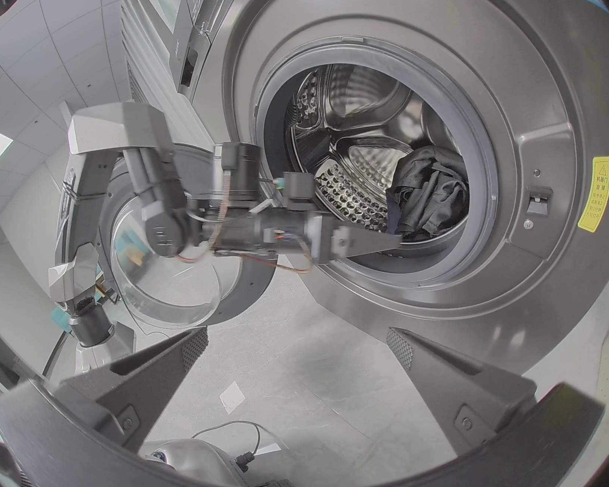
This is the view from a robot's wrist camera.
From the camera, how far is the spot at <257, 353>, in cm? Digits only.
63.3
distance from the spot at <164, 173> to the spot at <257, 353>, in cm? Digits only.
66.0
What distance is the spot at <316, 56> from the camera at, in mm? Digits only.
121
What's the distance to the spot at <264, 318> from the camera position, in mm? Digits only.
754
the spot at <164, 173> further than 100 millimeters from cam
yes
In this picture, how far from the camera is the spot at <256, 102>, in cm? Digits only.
20.9
